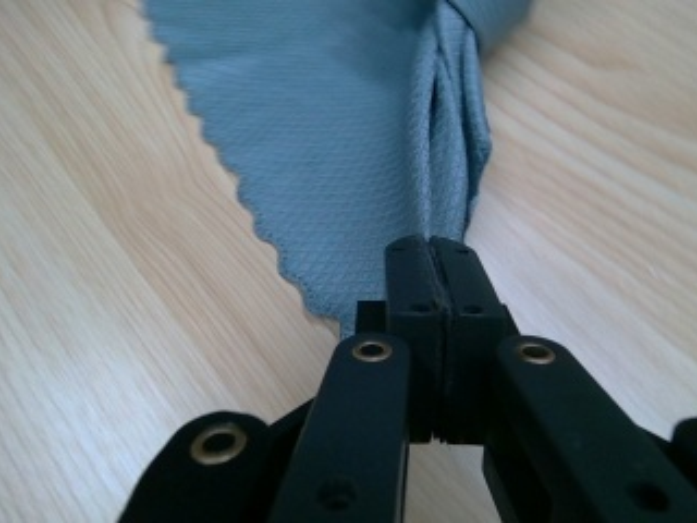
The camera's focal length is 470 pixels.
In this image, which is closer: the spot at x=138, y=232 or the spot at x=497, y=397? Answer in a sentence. Between the spot at x=138, y=232 and the spot at x=497, y=397, the one more in the foreground is the spot at x=497, y=397.
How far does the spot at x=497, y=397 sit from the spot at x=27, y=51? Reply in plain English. Straight-line distance, the spot at x=27, y=51 to the spot at x=497, y=397: 8 in.
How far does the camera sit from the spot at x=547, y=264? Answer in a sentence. Looking through the camera, the spot at x=547, y=264 is about 5 in away.
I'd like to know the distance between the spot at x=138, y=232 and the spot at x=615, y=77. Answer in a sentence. Taking depth into account, the spot at x=138, y=232 and the spot at x=615, y=77 are 7 in apart.
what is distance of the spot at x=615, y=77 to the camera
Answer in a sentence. The spot at x=615, y=77 lies at roughly 6 in from the camera.
